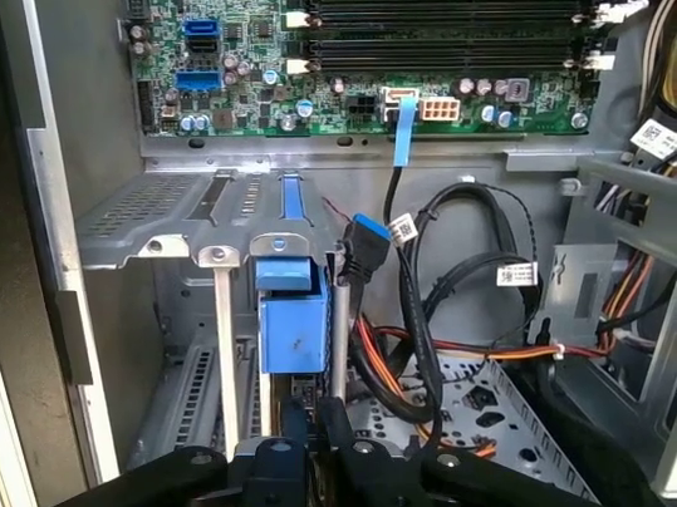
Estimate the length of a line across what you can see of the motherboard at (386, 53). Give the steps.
Real size ≈ 24.1 cm
Endpoints: (129, 53), (611, 53)
Apparent size = 611 - 129 = 482 px
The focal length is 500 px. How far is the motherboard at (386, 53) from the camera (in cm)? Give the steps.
Distance from the camera = focal length × real size / apparent size = 500 × 24.1 / 482 = 25.0 cm
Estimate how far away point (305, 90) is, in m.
0.27
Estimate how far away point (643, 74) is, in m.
0.27
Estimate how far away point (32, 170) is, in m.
0.13
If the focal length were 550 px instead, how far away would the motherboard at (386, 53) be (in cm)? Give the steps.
Distance from the camera = focal length × real size / apparent size = 550 × 24.1 / 482 = 27.5 cm
